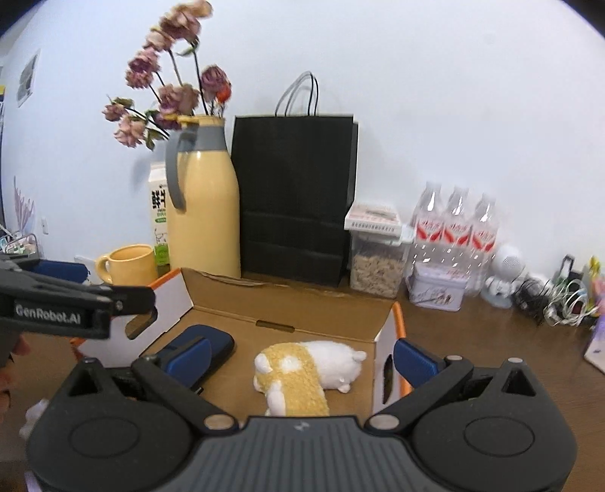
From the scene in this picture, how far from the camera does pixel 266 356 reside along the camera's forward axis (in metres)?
0.263

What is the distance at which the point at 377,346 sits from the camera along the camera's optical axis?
1.191 feet

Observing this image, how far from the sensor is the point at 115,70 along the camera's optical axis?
2.036 feet

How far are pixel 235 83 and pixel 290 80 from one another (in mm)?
145

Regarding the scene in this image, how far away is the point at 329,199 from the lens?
0.496m

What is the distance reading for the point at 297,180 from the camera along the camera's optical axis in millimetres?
507

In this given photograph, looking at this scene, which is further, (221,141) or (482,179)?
(482,179)

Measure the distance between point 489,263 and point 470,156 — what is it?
0.763 ft

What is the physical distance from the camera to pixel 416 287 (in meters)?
0.487

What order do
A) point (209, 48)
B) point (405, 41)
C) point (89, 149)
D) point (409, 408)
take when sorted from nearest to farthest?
point (409, 408) < point (405, 41) < point (209, 48) < point (89, 149)

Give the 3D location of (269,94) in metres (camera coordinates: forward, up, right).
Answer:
(0.555, 0.414, -0.078)

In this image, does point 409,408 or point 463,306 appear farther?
point 463,306

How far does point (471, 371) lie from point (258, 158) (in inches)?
21.01

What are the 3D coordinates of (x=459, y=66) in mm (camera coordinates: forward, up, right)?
(409, 445, 335)

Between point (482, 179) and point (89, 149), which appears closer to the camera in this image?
point (482, 179)

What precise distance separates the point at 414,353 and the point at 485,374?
35 millimetres

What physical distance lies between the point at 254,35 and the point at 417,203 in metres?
0.570

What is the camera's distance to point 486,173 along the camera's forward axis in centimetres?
48.3

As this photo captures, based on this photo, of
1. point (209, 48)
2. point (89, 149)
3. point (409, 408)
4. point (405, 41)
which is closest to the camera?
point (409, 408)

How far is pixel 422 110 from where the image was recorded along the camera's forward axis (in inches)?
18.86

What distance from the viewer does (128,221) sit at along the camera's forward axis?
0.818m

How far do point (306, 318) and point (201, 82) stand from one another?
17.90 inches

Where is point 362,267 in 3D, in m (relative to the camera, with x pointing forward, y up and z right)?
(0.511, 0.012, 0.108)
